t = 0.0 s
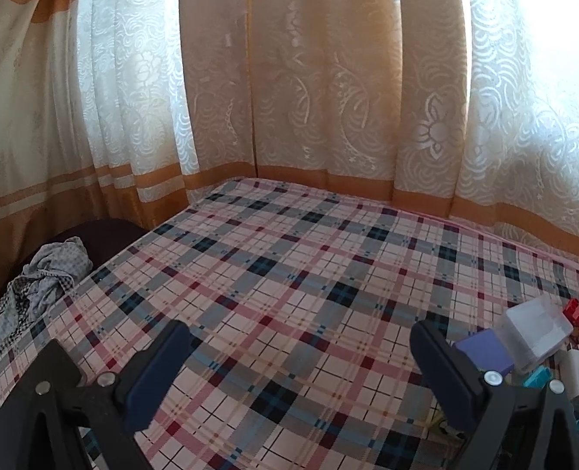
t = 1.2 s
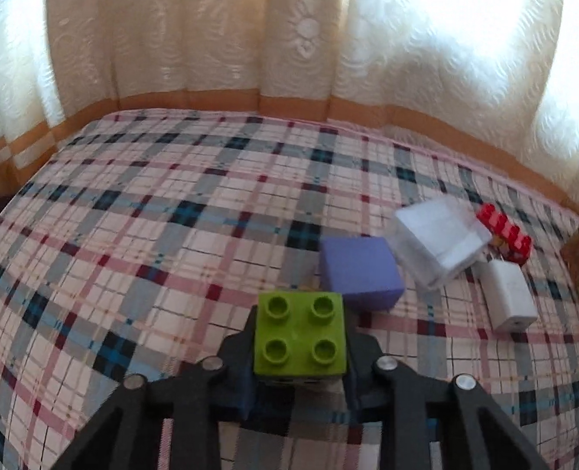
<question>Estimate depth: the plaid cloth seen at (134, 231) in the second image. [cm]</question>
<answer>I'd say 16.1 centimetres.</answer>
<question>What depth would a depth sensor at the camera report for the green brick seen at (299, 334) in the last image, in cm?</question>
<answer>About 8.3 centimetres.</answer>
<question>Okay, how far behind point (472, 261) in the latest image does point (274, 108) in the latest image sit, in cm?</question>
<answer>Around 13.9 centimetres deeper.</answer>
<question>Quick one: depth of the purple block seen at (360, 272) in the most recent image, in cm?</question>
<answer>About 12.7 centimetres from the camera.</answer>
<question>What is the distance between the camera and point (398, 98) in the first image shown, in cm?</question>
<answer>Point (398, 98) in the first image shown sits about 26.7 centimetres away.</answer>
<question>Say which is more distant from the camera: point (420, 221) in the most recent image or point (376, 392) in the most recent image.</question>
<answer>Point (420, 221) in the most recent image is deeper.</answer>
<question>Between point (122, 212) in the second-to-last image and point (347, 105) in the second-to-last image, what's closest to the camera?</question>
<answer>Point (347, 105) in the second-to-last image is closest.</answer>
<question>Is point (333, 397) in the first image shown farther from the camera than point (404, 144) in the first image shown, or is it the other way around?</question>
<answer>Point (404, 144) in the first image shown is farther.</answer>
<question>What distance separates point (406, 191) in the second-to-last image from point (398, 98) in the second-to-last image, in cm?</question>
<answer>Around 12.3 centimetres.</answer>
